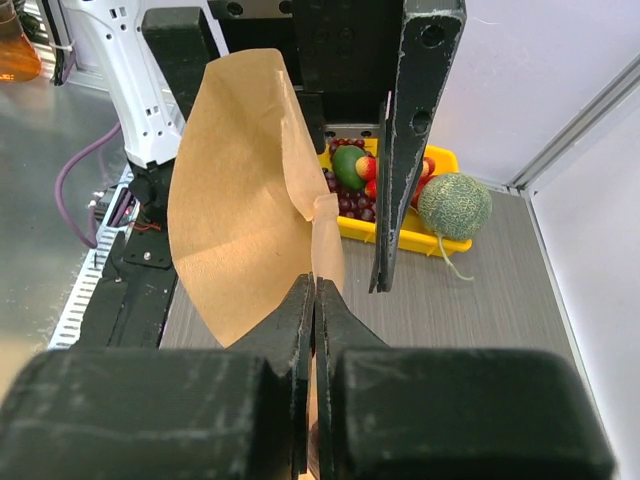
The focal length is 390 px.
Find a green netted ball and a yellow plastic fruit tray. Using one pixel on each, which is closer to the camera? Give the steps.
Green netted ball: at (454, 202), depth ≈ 62.2 cm
Yellow plastic fruit tray: at (416, 239), depth ≈ 68.5 cm
Compare the depths: 62.2 < 68.5
Answer: green netted ball
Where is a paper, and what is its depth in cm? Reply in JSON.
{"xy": [254, 209], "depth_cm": 16.3}
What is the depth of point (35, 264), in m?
0.541
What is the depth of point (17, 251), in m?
0.543
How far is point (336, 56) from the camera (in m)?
0.159
